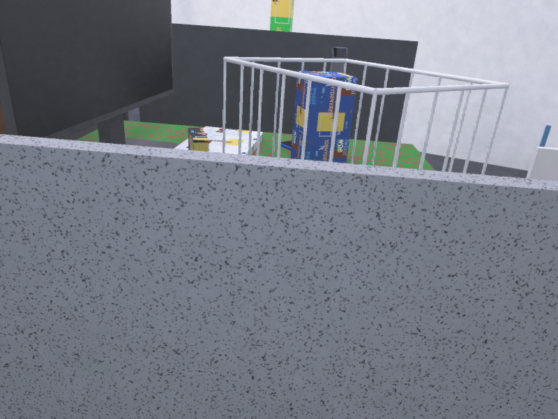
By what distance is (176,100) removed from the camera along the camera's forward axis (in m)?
1.293

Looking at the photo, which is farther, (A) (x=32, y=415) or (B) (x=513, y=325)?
(A) (x=32, y=415)

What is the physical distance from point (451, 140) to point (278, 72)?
0.230 m

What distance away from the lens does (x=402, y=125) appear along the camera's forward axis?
17.71 inches

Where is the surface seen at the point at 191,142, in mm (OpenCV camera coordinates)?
(-158, -120, 758)

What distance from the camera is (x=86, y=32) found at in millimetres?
666

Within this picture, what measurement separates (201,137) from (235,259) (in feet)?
1.594

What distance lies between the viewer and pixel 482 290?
29.4 cm

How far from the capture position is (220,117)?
4.285 feet

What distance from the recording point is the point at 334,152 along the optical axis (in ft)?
2.162

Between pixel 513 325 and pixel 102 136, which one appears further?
pixel 102 136

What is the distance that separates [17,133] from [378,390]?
1.726ft

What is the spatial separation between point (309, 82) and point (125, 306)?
1.030 feet

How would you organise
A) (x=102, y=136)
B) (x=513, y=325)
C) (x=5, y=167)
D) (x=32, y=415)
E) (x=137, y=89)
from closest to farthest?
(x=5, y=167) → (x=513, y=325) → (x=32, y=415) → (x=102, y=136) → (x=137, y=89)

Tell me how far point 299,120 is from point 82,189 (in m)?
0.432

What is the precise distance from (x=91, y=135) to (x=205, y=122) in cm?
41.1

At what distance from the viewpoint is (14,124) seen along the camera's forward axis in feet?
1.760

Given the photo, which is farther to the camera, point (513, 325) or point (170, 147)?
point (170, 147)

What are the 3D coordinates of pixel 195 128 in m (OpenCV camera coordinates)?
(-0.159, -0.154, 0.800)

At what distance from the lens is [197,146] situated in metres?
0.735

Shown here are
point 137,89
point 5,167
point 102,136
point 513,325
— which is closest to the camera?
point 5,167

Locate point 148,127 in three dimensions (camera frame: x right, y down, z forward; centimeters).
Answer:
(-33.7, -21.1, 108.1)

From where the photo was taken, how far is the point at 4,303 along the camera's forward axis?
1.075 feet
